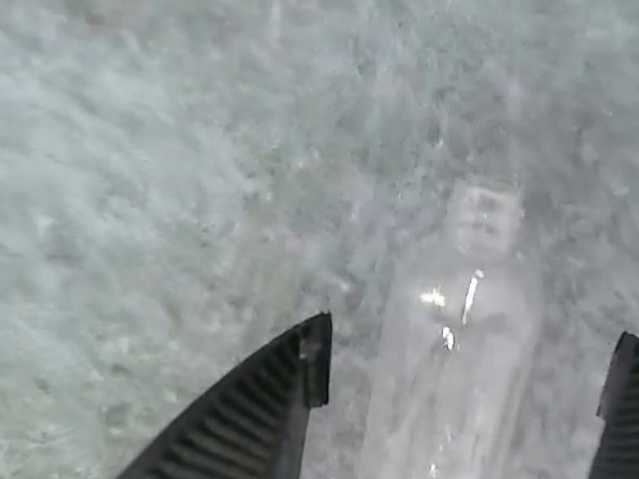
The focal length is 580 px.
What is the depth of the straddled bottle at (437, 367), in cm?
19.7
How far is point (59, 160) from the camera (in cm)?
16.6
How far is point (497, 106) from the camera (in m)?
0.165
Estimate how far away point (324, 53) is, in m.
0.159
